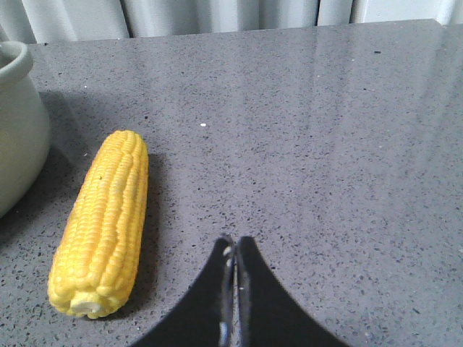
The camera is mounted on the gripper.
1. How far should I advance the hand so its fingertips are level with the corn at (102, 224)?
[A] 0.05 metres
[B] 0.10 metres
[B]
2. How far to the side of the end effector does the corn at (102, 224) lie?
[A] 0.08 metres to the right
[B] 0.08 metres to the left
[B]
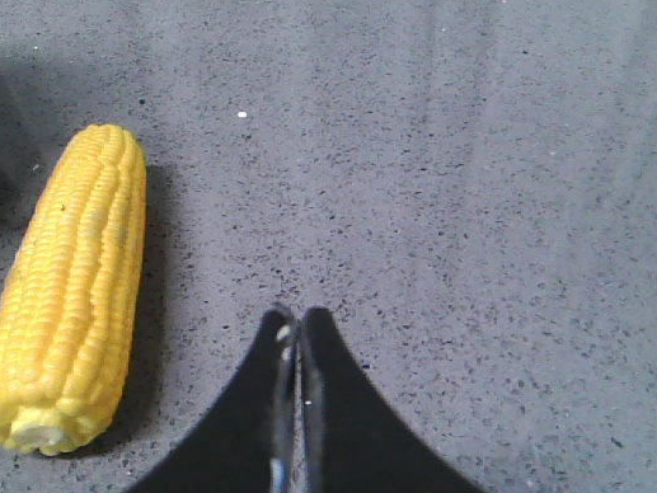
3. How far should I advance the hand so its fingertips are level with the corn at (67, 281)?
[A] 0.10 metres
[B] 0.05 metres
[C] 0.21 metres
[A]
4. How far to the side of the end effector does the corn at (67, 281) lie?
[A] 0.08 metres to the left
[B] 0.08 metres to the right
[A]
